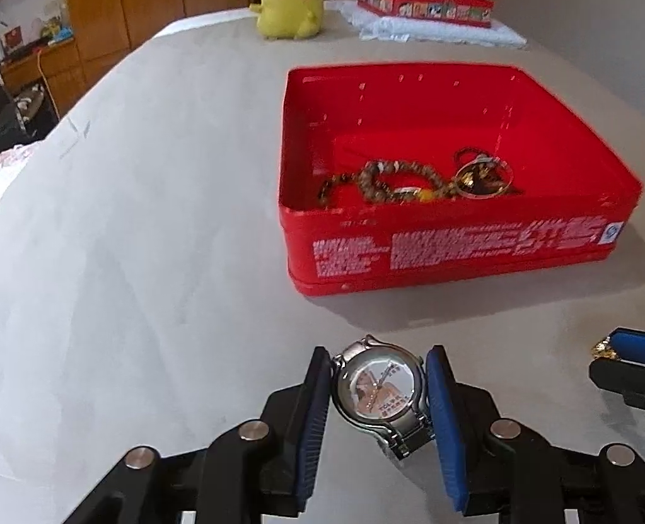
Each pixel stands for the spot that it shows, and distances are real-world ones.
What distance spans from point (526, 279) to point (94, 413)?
29.6 centimetres

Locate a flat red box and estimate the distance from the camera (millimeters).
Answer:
(423, 3), 633 millimeters

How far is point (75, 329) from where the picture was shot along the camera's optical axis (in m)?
0.238

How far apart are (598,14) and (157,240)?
1565mm

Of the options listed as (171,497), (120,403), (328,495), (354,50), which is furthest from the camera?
(354,50)

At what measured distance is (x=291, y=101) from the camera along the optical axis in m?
0.323

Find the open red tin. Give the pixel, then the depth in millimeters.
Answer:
[442,181], 306 millimeters

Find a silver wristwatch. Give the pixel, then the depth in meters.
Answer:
[379,391], 0.122 meters

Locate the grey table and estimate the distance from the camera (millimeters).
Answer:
(127, 238), 298 millimeters

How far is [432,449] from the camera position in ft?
0.566

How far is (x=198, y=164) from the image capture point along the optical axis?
0.362 meters

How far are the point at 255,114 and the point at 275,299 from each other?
0.271 meters

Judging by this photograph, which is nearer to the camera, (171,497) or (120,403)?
(171,497)

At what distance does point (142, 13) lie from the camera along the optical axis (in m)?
1.688

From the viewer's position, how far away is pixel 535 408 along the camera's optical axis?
17.8 centimetres

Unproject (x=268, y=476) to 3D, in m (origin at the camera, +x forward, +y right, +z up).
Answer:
(0.070, -0.012, -0.043)

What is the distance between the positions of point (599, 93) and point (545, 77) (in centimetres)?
10.4

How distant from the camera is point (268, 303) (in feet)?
0.798

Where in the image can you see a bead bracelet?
[391,181]

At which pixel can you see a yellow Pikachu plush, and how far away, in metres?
(290, 2), 0.586 metres

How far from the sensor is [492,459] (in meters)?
0.068

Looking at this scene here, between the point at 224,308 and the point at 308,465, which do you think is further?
the point at 224,308

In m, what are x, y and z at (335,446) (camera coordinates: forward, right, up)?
(0.179, 0.004, -0.093)
